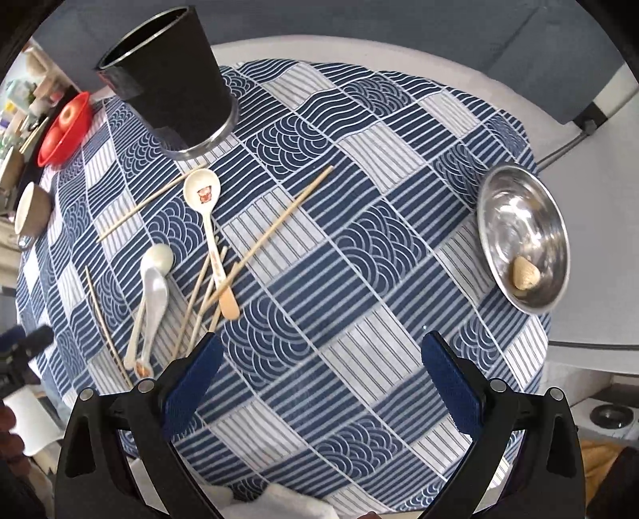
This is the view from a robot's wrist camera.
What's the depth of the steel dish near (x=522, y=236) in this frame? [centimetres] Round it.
About 23 cm from the camera.
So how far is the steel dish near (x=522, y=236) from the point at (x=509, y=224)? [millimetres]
About 28 mm, straight-line.
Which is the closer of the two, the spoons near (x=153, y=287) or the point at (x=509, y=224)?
The spoons near (x=153, y=287), by the look of it.
